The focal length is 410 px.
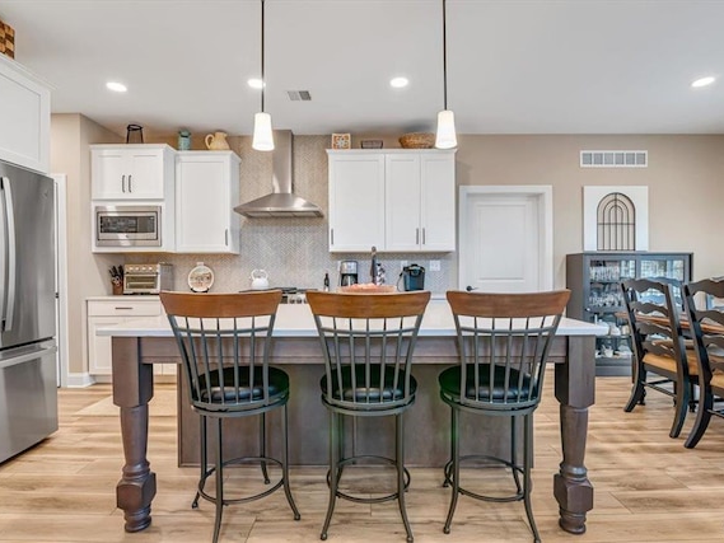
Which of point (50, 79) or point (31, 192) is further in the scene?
point (50, 79)

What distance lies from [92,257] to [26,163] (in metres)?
1.74

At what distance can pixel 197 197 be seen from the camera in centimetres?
426

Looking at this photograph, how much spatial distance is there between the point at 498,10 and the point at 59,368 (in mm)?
4729

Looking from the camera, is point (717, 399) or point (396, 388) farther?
point (717, 399)

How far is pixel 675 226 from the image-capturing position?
15.0ft

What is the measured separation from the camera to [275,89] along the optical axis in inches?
134

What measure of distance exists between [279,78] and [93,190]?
230 cm

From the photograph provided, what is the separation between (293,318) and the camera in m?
2.04

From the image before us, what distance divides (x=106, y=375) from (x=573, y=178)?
17.4 ft

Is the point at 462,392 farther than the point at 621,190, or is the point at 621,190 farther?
the point at 621,190

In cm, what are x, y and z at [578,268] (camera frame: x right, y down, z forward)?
(225, -3, 426)

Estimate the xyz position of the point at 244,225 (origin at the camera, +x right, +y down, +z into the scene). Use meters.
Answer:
(-1.31, -0.51, 4.61)

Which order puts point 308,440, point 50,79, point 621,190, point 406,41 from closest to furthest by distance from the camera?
point 308,440, point 406,41, point 50,79, point 621,190

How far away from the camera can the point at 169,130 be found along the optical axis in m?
4.43

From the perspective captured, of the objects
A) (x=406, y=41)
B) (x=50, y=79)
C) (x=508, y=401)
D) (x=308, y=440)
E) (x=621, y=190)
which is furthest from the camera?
(x=621, y=190)

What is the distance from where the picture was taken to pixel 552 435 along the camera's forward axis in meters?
2.75

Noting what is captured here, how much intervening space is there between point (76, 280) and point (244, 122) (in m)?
2.24

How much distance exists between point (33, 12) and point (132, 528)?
9.33ft

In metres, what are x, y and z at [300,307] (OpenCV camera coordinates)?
(-0.40, 0.23, 2.70)

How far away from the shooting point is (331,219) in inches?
168

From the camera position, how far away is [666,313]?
106 inches

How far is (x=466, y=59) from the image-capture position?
2.92 m
